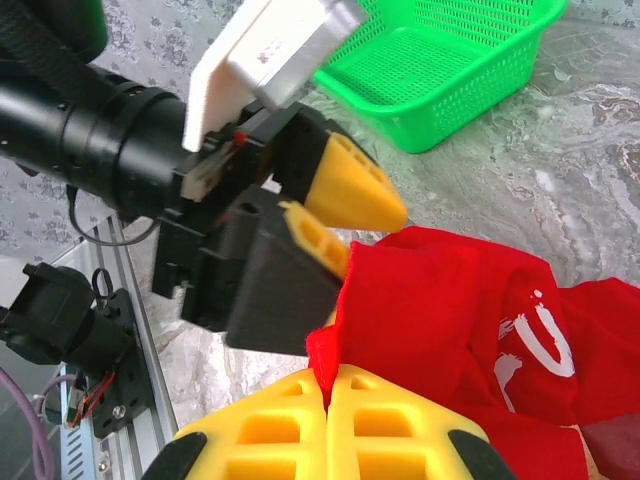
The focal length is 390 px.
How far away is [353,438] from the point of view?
2.43 inches

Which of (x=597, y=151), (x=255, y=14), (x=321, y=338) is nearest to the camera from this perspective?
(x=321, y=338)

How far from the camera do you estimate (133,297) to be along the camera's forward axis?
1.758 ft

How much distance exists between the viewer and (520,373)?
268 mm

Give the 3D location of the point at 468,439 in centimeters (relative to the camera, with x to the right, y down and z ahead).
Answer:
(2.3, 3.1, 6.0)

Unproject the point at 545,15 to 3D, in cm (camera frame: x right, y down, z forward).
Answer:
(23.4, -23.5, 40.4)

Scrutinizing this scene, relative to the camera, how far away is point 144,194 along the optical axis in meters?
0.160

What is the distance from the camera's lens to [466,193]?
428 mm

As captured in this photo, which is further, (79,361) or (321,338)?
(79,361)

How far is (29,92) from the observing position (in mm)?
149

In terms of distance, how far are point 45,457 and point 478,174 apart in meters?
0.565

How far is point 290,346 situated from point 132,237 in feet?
1.867

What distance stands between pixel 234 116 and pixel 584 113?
17.05 inches

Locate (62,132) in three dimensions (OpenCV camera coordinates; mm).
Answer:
(-102, -43, 152)

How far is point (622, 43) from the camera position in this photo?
18.71 inches

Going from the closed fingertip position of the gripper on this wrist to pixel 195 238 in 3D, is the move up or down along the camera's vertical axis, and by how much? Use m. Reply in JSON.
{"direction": "up", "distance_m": 0.036}

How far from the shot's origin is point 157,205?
0.162 meters

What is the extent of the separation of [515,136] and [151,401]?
0.506 meters

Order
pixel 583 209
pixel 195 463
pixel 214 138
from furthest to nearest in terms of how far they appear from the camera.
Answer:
pixel 583 209 > pixel 214 138 > pixel 195 463

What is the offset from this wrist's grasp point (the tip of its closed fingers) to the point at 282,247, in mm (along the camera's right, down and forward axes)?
(-13, -33, 30)

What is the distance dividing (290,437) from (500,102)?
1.713 feet

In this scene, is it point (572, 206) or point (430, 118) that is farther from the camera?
point (430, 118)

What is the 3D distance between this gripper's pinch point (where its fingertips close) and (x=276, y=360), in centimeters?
31.4

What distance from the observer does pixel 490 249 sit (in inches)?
11.95

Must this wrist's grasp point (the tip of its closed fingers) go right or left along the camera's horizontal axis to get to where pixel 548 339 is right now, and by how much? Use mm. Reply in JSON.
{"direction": "right", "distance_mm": 151}

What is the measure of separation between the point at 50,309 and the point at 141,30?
0.431m

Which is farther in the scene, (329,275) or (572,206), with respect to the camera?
(572,206)
